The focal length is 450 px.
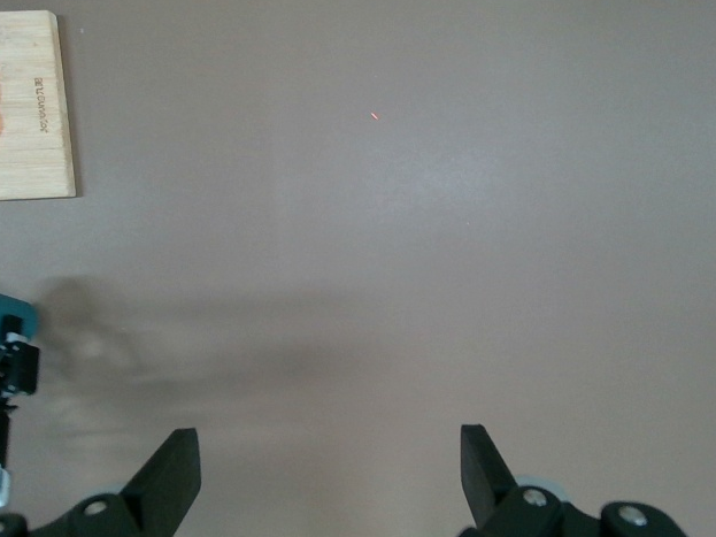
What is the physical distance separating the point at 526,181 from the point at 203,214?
44.7cm

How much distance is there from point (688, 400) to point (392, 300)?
459 mm

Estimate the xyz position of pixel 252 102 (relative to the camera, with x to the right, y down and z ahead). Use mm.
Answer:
(-142, -223, 600)

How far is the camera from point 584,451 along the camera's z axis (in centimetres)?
64.7

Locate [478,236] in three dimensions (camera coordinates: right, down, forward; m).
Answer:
(0.167, -0.044, 0.616)

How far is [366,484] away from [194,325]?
0.341m

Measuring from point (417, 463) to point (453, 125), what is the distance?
0.485m

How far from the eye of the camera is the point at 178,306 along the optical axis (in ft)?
2.057

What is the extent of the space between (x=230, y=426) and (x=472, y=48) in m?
0.625

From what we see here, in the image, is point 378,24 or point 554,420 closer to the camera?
point 378,24

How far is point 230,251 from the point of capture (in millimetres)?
619

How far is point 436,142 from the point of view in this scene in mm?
604

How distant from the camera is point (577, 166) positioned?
606 millimetres

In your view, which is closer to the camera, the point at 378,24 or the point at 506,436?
the point at 378,24

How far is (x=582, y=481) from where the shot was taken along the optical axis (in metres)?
0.651

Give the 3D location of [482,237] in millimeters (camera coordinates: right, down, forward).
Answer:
(172, -43, 617)

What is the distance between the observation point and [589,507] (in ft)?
2.149

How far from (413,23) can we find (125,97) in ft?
1.306

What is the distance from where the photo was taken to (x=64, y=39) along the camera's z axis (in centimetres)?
59.2

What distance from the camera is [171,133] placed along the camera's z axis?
1.981 ft
